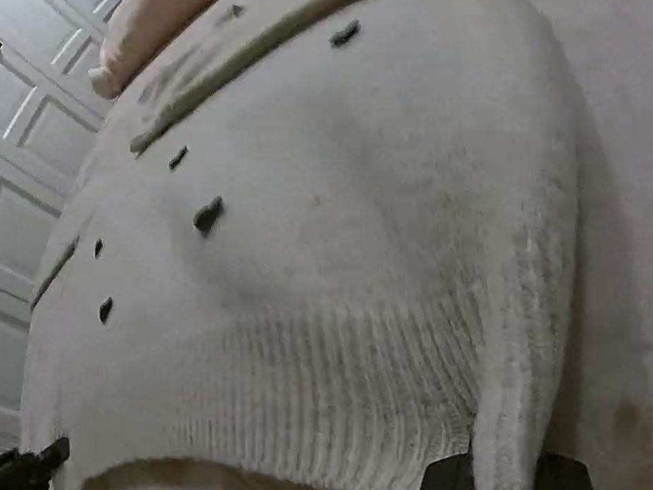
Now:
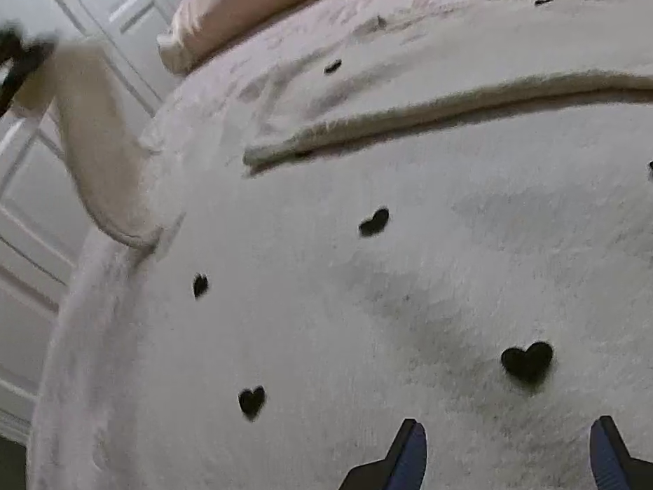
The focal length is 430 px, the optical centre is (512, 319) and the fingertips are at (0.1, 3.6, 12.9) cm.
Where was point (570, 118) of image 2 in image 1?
[315, 31]
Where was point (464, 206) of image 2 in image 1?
[232, 124]
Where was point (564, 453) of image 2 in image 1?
[229, 282]
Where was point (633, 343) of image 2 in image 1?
[286, 183]
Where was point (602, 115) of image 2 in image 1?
[337, 19]
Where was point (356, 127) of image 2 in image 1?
[188, 96]
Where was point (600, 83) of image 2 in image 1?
out of view
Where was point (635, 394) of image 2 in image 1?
[279, 222]
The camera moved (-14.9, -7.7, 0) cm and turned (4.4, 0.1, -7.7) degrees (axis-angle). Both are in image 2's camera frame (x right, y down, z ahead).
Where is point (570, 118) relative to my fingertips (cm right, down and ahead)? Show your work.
Same point in image 1: (315, 31)
Lens distortion: too large to triangulate
Estimated depth ≈ 24.2 cm
Right of the camera ≈ 3.6 cm
Down from the camera ≈ -12.4 cm
Offset = (right, down, depth) - fingertips = (3.6, -12.4, 24.2) - (0.1, 3.6, 12.9) = (3.5, -16.0, 11.3) cm
Between the fingers? no
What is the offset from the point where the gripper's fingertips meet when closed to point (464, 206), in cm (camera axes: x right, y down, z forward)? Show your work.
Same point in image 1: (232, 124)
Lens distortion: too large to triangulate
Estimated depth ≈ 23.2 cm
Right of the camera ≈ -2.7 cm
Down from the camera ≈ -6.3 cm
Offset = (right, down, depth) - fingertips = (-2.7, -6.3, 23.2) - (0.1, 3.6, 12.9) = (-2.8, -9.9, 10.3) cm
Between the fingers? no
